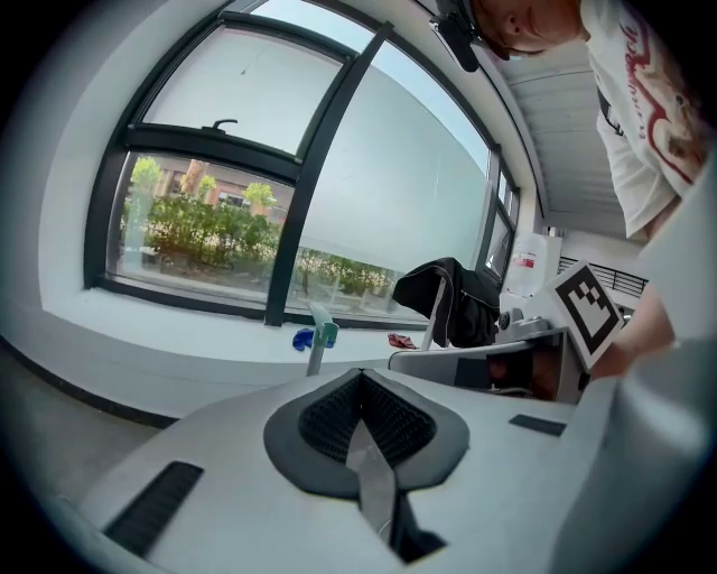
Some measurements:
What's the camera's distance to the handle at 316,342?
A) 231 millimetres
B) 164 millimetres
A
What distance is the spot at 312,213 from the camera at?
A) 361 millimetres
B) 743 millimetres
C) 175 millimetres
B
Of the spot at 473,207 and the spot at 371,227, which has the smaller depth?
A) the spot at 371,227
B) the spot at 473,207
A
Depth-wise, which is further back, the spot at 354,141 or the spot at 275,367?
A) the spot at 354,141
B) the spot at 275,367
A
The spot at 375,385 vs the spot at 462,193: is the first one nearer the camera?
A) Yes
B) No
A
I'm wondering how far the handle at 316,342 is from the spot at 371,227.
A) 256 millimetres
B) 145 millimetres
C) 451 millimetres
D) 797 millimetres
D
